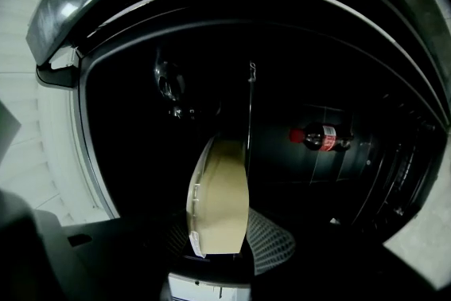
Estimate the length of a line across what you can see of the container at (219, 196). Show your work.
True size ≈ 5.2 cm
Edges: (187, 196), (248, 196)
Size in pixels = 248 − 187 = 61 px
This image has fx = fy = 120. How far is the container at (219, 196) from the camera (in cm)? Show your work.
Distance from the camera = focal length × true size ÷ size in pixels = 120 × 5.2 ÷ 61 = 10.2 cm
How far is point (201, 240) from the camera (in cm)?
9.4
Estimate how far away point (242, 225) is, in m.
0.088
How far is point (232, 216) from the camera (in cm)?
8.9
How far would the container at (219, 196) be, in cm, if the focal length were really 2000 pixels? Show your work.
Distance from the camera = focal length × true size ÷ size in pixels = 2000 × 5.2 ÷ 61 = 170.5 cm
